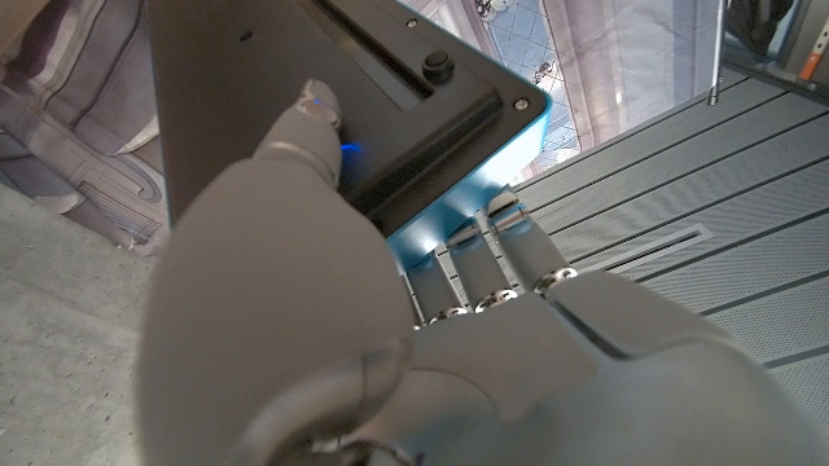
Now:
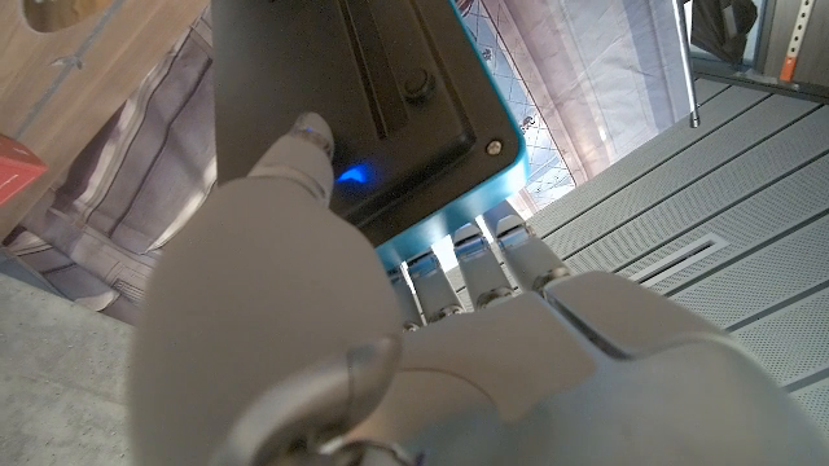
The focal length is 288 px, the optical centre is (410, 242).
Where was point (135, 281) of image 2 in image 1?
[103, 186]
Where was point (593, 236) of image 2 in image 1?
[579, 216]
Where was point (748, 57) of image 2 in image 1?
[773, 49]
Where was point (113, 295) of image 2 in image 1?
[78, 198]
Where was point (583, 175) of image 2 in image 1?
[590, 140]
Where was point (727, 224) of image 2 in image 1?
[716, 217]
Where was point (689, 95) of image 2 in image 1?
[715, 67]
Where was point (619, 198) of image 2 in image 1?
[617, 180]
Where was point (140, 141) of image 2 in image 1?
[107, 17]
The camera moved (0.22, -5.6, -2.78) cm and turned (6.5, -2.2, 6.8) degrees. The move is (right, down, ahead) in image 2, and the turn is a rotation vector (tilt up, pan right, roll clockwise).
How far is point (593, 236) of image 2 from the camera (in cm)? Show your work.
In image 1: (579, 216)
Lens distortion: small
With the camera's turn undone = (579, 216) rotated by (-6.5, 2.2, -6.8) degrees = (590, 228)
Parallax in y = 228 − 236 = -8 px, too small to triangulate
Depth by eye ≈ 178.1 cm
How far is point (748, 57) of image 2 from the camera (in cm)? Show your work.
In image 1: (773, 49)
Lens distortion: small, but non-square pixels can throw off triangulation
Depth by eye ≈ 173.9 cm
